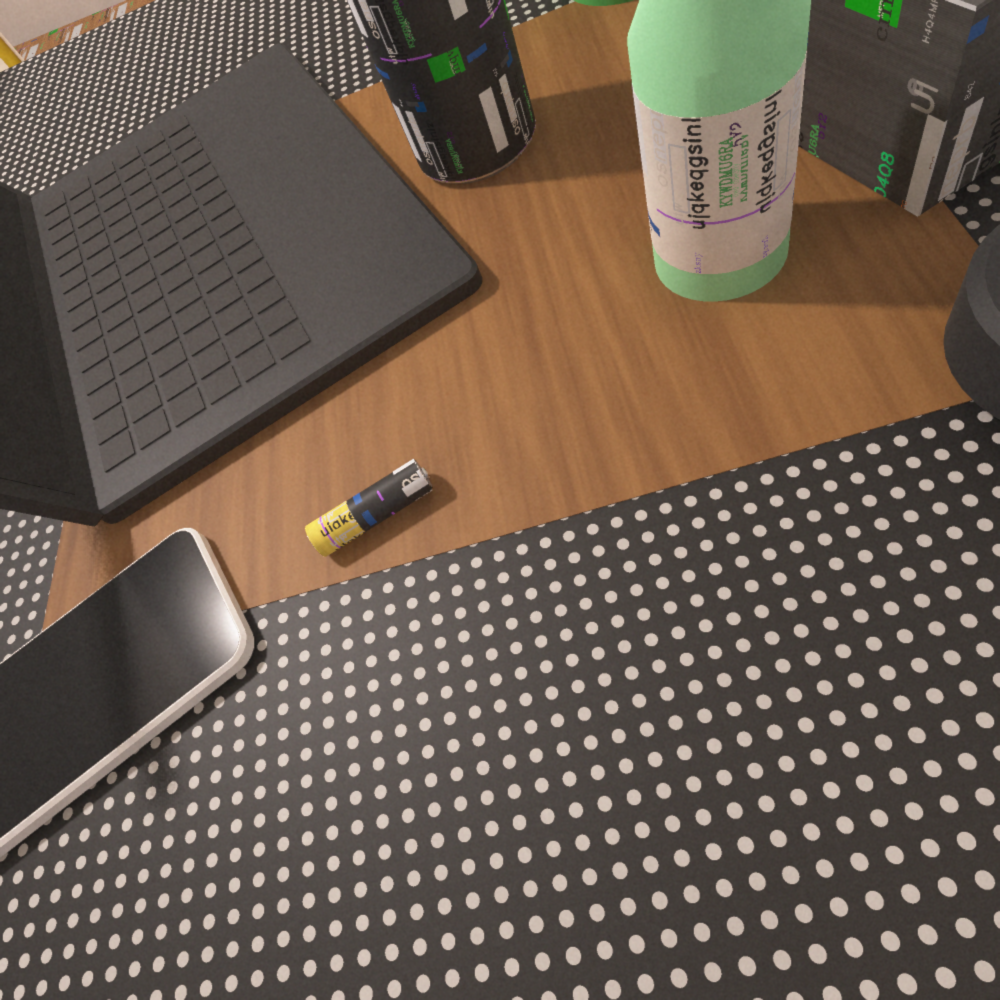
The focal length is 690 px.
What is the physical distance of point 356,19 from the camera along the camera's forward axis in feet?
0.991

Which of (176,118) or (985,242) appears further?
(176,118)

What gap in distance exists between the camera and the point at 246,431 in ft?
1.018

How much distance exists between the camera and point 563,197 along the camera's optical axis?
13.09 inches

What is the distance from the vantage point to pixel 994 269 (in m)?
0.209

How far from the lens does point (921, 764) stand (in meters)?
0.186

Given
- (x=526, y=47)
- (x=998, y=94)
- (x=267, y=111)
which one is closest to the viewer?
(x=998, y=94)

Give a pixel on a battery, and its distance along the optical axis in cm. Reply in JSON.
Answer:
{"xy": [369, 508], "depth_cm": 26.2}

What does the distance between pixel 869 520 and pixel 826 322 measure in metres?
0.082

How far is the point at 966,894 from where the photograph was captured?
171 millimetres

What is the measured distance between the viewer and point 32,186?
1.654 ft

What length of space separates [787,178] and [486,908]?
25.5cm

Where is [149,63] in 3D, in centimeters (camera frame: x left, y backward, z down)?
(27.8, -54.7, -34.7)

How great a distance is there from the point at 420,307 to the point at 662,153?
0.123 m

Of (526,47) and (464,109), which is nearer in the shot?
(464,109)

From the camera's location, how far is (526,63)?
0.395m

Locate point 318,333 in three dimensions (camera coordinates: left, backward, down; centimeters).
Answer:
(8.4, -31.9, -7.7)

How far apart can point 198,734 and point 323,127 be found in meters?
0.339
